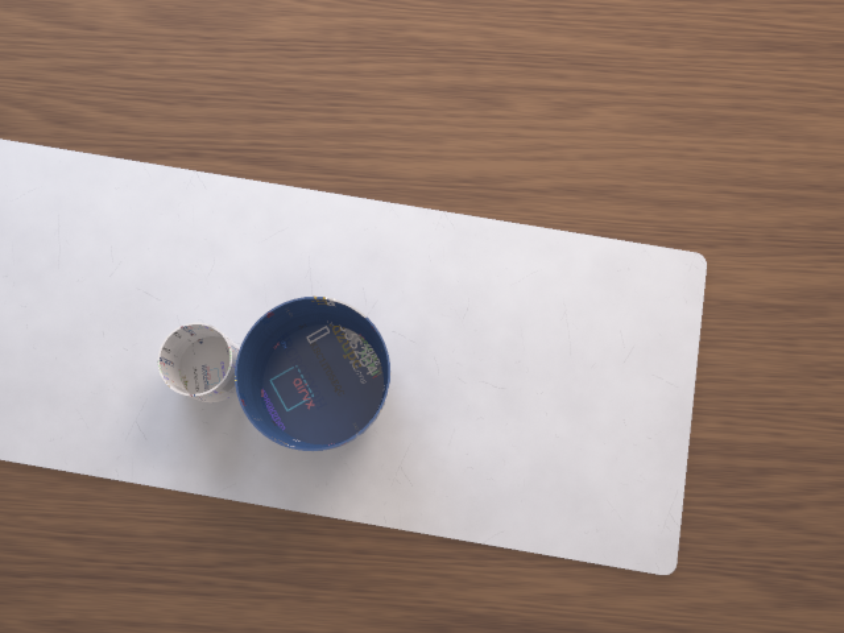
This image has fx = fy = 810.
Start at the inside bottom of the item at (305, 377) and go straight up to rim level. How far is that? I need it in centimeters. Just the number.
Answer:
6.5
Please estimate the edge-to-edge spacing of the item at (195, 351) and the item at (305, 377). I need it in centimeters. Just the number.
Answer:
0.8
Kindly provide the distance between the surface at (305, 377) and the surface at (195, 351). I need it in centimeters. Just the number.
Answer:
8.8
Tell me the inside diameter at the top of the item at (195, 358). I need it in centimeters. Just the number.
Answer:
5.0
